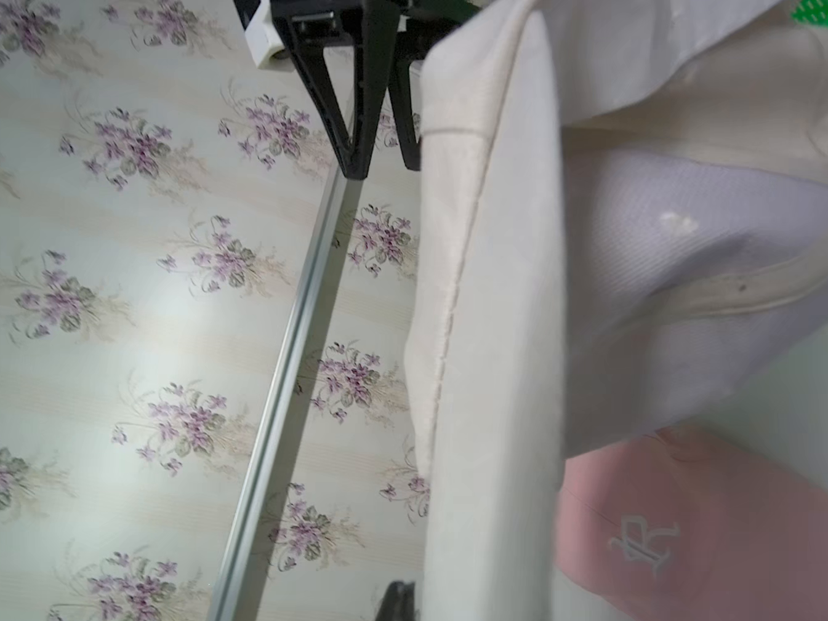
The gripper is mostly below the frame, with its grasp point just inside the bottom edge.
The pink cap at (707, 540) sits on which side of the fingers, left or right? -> right
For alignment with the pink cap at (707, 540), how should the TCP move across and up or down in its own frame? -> right 0.202 m and down 0.153 m
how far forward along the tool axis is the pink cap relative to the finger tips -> 0.151 m
